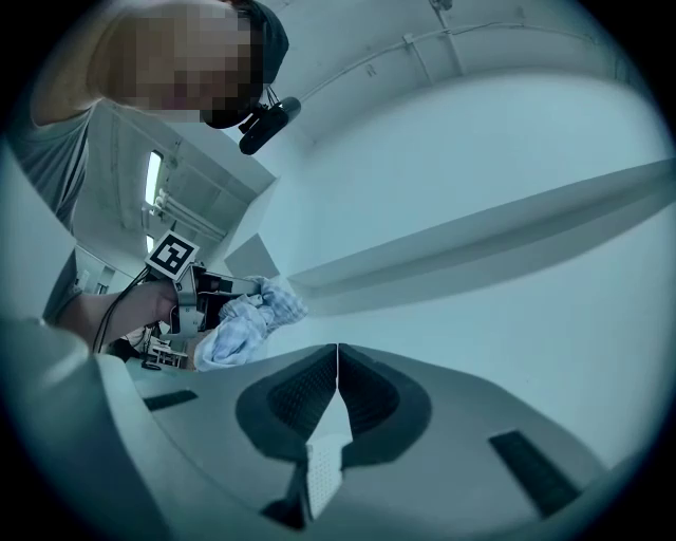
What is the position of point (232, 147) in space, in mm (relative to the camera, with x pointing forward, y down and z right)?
(761, -770, -670)

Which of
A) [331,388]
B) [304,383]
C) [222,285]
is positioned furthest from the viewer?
[222,285]

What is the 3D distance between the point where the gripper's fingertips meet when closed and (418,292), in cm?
37.1

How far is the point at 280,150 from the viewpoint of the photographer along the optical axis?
1.01m

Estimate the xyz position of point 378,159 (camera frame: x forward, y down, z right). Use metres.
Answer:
(0.618, -0.486, 0.179)

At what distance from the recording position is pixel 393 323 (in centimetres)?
40.1

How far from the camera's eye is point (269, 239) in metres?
0.69

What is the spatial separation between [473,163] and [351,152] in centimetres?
61.3

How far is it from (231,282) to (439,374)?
11.41 inches

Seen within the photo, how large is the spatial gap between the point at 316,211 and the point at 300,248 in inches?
7.51

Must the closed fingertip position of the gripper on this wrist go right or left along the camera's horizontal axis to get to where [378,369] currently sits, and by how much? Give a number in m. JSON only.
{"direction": "right", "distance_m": 0.027}

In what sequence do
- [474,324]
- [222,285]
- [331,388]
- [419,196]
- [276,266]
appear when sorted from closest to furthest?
[331,388]
[222,285]
[474,324]
[419,196]
[276,266]

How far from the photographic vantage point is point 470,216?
0.35 m

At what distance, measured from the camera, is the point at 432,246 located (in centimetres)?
43.3

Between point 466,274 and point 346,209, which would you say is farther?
point 346,209

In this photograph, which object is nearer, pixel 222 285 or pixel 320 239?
pixel 222 285

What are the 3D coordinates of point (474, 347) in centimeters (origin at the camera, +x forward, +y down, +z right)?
(27.5, 17.8, 30.9)

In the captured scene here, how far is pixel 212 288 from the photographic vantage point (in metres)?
0.22

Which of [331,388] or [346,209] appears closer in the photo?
[331,388]

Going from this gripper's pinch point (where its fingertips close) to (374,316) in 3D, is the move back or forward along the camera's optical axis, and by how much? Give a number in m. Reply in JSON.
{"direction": "forward", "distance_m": 0.335}

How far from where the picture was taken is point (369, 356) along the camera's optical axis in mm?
85

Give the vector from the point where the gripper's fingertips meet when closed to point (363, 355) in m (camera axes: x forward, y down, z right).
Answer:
(-0.019, -0.001, 0.022)

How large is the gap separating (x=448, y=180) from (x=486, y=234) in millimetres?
203

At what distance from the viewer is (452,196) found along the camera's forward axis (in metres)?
0.39

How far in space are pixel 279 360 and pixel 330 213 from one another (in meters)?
0.64

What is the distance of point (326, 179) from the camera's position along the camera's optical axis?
2.552 feet

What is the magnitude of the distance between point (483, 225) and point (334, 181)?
2.140 ft
